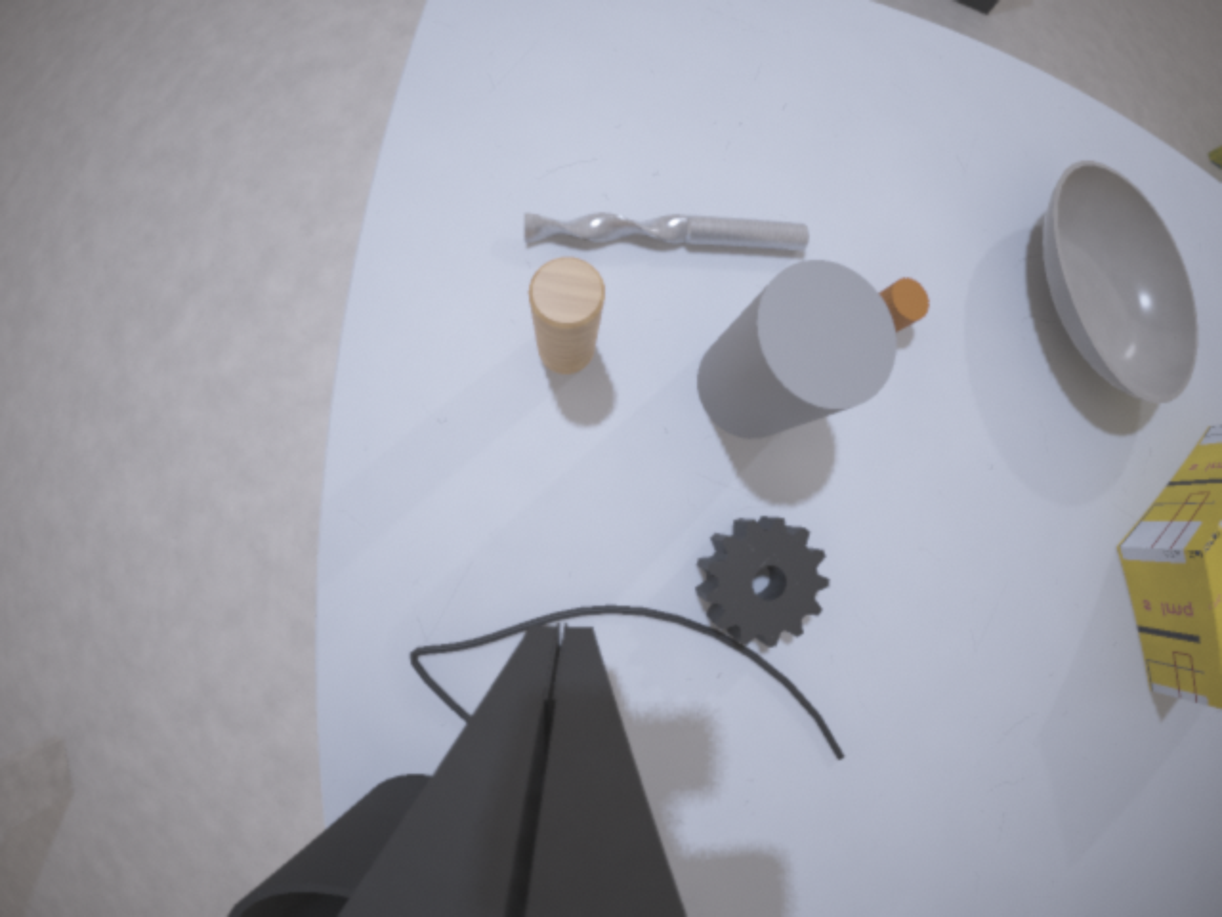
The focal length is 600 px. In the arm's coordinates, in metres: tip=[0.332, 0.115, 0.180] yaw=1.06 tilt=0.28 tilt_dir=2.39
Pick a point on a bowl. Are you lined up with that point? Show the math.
Bowl: pixel (1119, 283)
Where the gripper would land: (563, 598)
Gap right in the picture: about 0.317 m
Gap up in the picture: about 0.163 m
Picture right, in the arm's axes = (cos(yaw), sin(yaw)) = (cos(1.06), sin(1.06)) = (0.489, 0.872)
Picture up, in the arm's axes = (-sin(yaw), cos(yaw)) = (-0.872, 0.489)
Move = gap right * picture right + gap up * picture up = 0.317 * (0.489, 0.872) + 0.163 * (-0.872, 0.489) = (0.013, 0.356) m
Goal = tip + move = (0.332, 0.115) + (0.013, 0.356) = (0.345, 0.471) m
Distance to move = sqrt(0.013^2 + 0.356^2) = 0.356 m
Lined up (within 0.02 m)? 0.356 >= 0.02, so no
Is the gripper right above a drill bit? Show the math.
Drill bit: pixel (674, 230)
Where the gripper would land: (563, 598)
Gap right in the picture: about 0.041 m
Gap up in the picture: about 0.144 m
Picture right, in the arm's axes = (cos(yaw), sin(yaw)) = (cos(1.06), sin(1.06)) = (0.489, 0.872)
Picture up, in the arm's axes = (-sin(yaw), cos(yaw)) = (-0.872, 0.489)
Move = gap right * picture right + gap up * picture up = 0.041 * (0.489, 0.872) + 0.144 * (-0.872, 0.489) = (-0.106, 0.106) m
Goal = tip + move = (0.332, 0.115) + (-0.106, 0.106) = (0.226, 0.221) m
Distance to move = sqrt((-0.106)^2 + 0.106^2) = 0.150 m
Lined up (within 0.02 m)? 0.150 >= 0.02, so no
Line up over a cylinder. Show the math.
Cylinder: pixel (566, 312)
Where the gripper would land: (563, 598)
Gap right in the picture: about -0.001 m
Gap up in the picture: about 0.089 m
Picture right, in the arm's axes = (cos(yaw), sin(yaw)) = (cos(1.06), sin(1.06)) = (0.489, 0.872)
Picture up, in the arm's axes = (-sin(yaw), cos(yaw)) = (-0.872, 0.489)
Move = gap right * picture right + gap up * picture up = -0.001 * (0.489, 0.872) + 0.089 * (-0.872, 0.489) = (-0.078, 0.043) m
Goal = tip + move = (0.332, 0.115) + (-0.078, 0.043) = (0.254, 0.158) m
Distance to move = sqrt((-0.078)^2 + 0.043^2) = 0.089 m
Lined up already (within 0.02 m)? 0.089 >= 0.02, so no
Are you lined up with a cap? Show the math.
Cap: pixel (905, 302)
Where the gripper would land: (563, 598)
Gap right in the picture: about 0.135 m
Gap up in the picture: about 0.117 m
Picture right, in the arm's axes = (cos(yaw), sin(yaw)) = (cos(1.06), sin(1.06)) = (0.489, 0.872)
Picture up, in the arm's axes = (-sin(yaw), cos(yaw)) = (-0.872, 0.489)
Move = gap right * picture right + gap up * picture up = 0.135 * (0.489, 0.872) + 0.117 * (-0.872, 0.489) = (-0.036, 0.175) m
Goal = tip + move = (0.332, 0.115) + (-0.036, 0.175) = (0.296, 0.290) m
Distance to move = sqrt((-0.036)^2 + 0.175^2) = 0.179 m
Lined up (within 0.02 m)? 0.179 >= 0.02, so no
